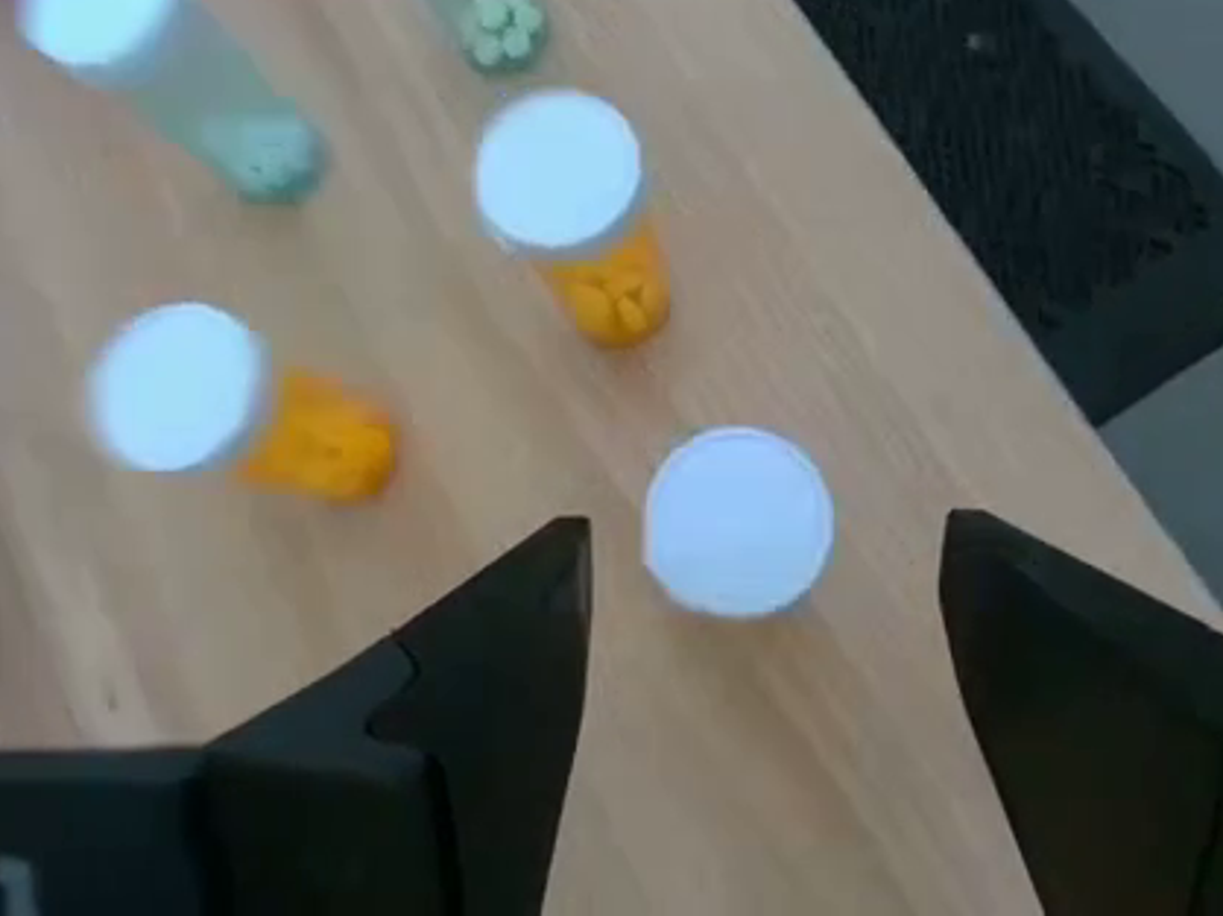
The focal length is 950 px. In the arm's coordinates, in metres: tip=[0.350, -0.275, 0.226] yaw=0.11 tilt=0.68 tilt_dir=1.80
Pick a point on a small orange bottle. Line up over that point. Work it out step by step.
Small orange bottle: at (738, 522)
Spot straight below the gripper: (774, 577)
Error right in the picture ≈ -0.005 m
Error up in the picture ≈ 0.008 m
Picture right, in the arm's axes = (cos(yaw), sin(yaw)) = (cos(0.11), sin(0.11)) = (0.994, 0.110)
Picture up, in the arm's axes = (-sin(yaw), cos(yaw)) = (-0.110, 0.994)
Move = error right · picture right + error up · picture up = -0.005 · (0.994, 0.110) + 0.008 · (-0.110, 0.994) = (-0.006, 0.007) m
New position = tip + move = (0.350, -0.275) + (-0.006, 0.007) = (0.344, -0.268) m
Distance to move = √((-0.006)² + 0.007²) = 0.009 m
Already lined up (within 0.02 m)? 0.009 < 0.02, so yes
